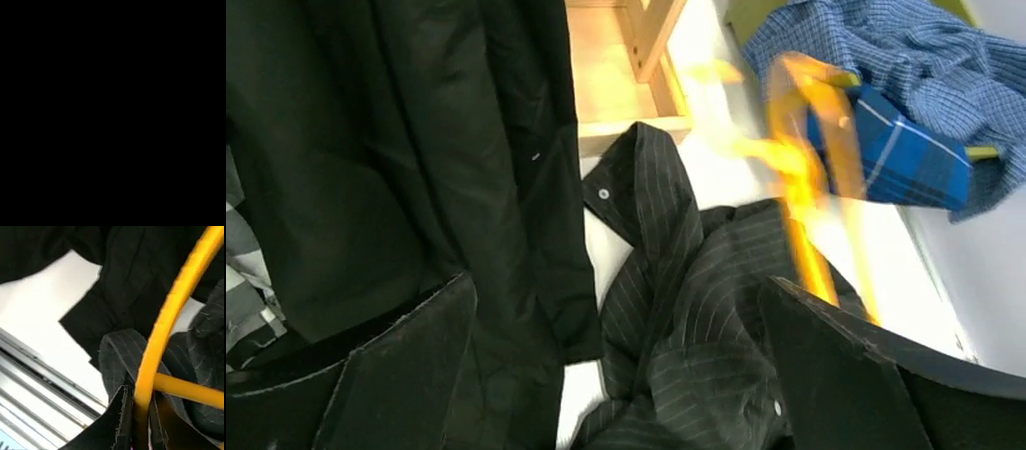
Operator: Would you say the surface at (x=199, y=317) sits under 0.5m away from the camera? Reply YES or NO.
Robot: YES
Operator: Would you say the surface at (x=53, y=345) sits under 1.1m away from the camera? Reply YES or NO.
Robot: YES
Operator: Would you say the surface at (x=219, y=274) sits under 0.8m away from the camera? Reply YES or NO.
Robot: YES
Operator: Would you say the surface at (x=138, y=397) sits under 0.08m away from the camera? Reply YES or NO.
Robot: NO
